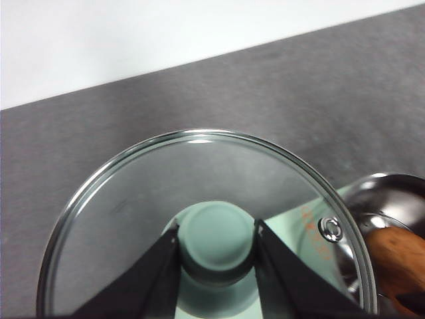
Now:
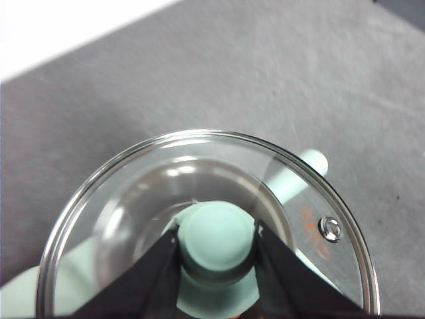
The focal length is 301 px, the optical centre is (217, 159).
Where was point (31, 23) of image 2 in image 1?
[242, 19]
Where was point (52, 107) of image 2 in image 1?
[237, 95]
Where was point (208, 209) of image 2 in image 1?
moved
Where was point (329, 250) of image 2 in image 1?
moved
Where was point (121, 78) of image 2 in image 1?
[296, 82]
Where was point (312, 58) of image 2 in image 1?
out of view
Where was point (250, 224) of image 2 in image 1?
moved
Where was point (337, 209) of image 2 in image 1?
moved
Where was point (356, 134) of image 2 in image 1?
out of view
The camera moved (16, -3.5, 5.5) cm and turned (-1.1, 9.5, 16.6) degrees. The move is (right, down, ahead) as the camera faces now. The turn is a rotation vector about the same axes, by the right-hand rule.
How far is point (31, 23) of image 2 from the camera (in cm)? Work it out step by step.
In image 1: (242, 19)
Lens distortion: small
Corrected for the turn = (242, 19) rotated by (1.1, -9.5, -16.6) degrees = (150, 16)
Shift in x = 150 − 31 = 119 px
Pixels from centre = 150 − 217 = -67 px
Depth = (focal length × move right − pixels from centre × move ahead) ÷ shift = (301 × 16 − (-67) × 5.5) ÷ 119 = (4816 − (-368.5)) ÷ 119 = 5184.5 ÷ 119 = 43.6 cm
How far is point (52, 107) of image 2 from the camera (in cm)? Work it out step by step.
In image 1: (237, 95)
Lens distortion: small
Corrected for the turn = (237, 95) rotated by (1.1, -9.5, -16.6) degrees = (167, 93)
Shift in x = 167 − 52 = 115 px
Pixels from centre = 167 − 217 = -50 px
Depth = (focal length × move right − pixels from centre × move ahead) ÷ shift = (301 × 16 − (-50) × 5.5) ÷ 115 = (4816 − (-275)) ÷ 115 = 5091 ÷ 115 = 44.3 cm
